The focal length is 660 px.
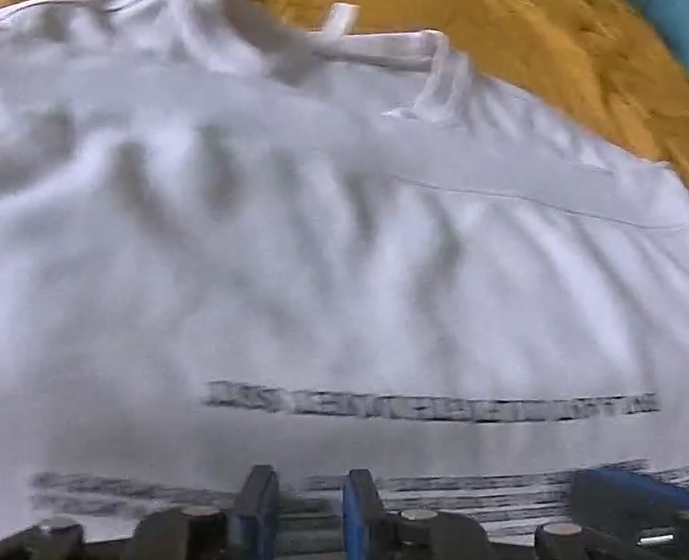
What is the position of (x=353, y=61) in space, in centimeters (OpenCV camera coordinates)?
(0.6, -12.9, 37.5)

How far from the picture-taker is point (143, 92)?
0.892 feet

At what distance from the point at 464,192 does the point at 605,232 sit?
0.307 feet

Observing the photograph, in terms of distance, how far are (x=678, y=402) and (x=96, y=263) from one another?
0.227 meters

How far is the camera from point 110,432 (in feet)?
0.486

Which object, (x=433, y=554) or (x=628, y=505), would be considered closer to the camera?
(x=433, y=554)

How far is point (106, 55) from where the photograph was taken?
284 millimetres

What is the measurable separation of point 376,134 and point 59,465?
0.755 feet

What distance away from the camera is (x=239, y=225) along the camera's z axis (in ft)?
0.744

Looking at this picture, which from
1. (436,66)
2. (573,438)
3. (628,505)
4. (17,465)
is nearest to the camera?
(17,465)

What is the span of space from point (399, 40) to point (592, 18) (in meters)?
0.474

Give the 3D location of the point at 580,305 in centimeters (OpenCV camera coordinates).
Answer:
(10.2, 1.0, 27.2)

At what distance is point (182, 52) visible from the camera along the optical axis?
30.9cm

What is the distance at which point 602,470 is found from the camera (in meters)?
0.187

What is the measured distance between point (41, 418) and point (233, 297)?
0.073 m

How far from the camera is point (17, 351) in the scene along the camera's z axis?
15.6 cm

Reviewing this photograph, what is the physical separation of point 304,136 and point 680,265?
0.738ft

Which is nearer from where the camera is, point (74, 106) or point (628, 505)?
point (628, 505)

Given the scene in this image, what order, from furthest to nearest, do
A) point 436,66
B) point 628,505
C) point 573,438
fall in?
1. point 436,66
2. point 573,438
3. point 628,505

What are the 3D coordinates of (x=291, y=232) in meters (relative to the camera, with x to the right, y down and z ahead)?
(-0.019, -0.017, 0.235)

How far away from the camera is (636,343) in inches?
10.46

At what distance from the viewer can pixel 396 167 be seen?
0.993 ft

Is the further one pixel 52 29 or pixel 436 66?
pixel 436 66
